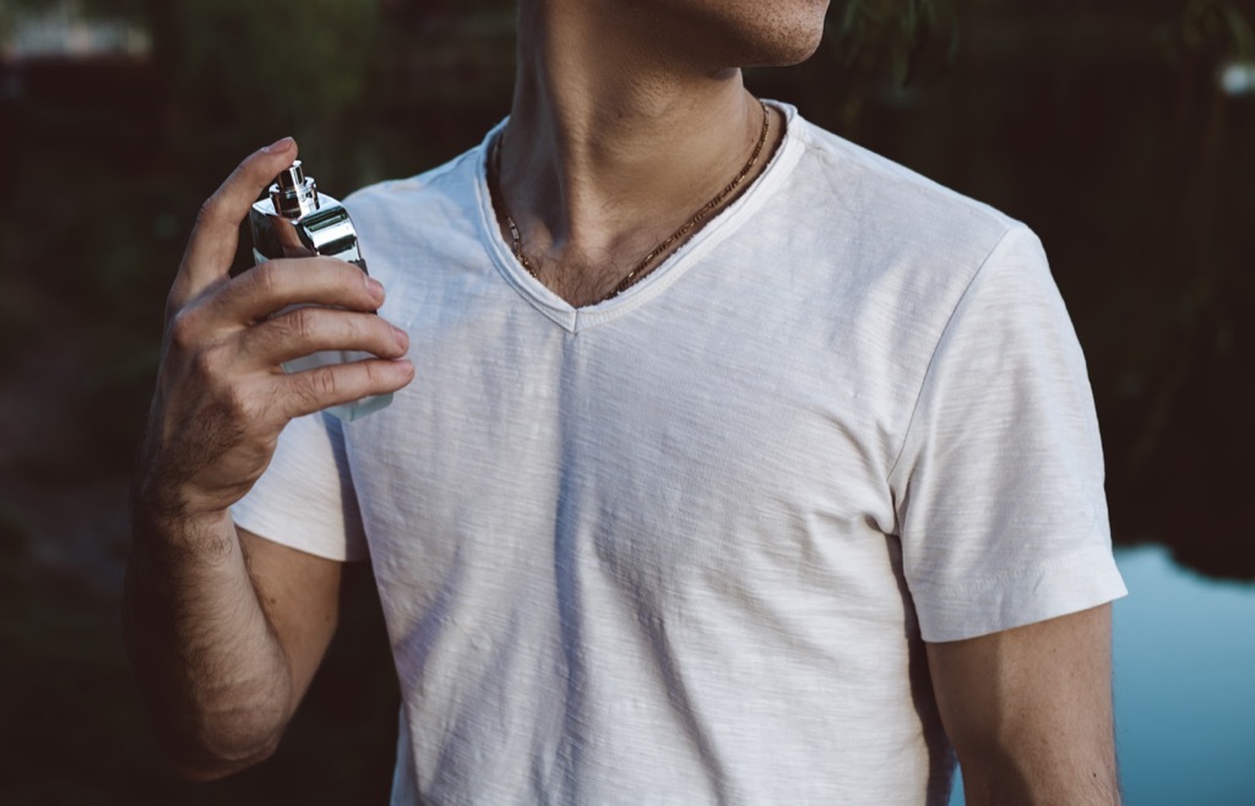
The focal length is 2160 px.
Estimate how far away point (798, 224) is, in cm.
102.4
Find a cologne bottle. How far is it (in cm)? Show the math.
Location: (309, 237)
Endpoints: (286, 169), (357, 418)
Apparent span = sqrt((357 - 286)^2 + (418 - 169)^2) = 259 px
True span ≈ 11.3 cm
Distance from the camera = focal length * true span / apparent span = 2160 * 11.3 / 259 = 94.2 cm
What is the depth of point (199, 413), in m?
0.947
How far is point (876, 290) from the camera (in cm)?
98.4
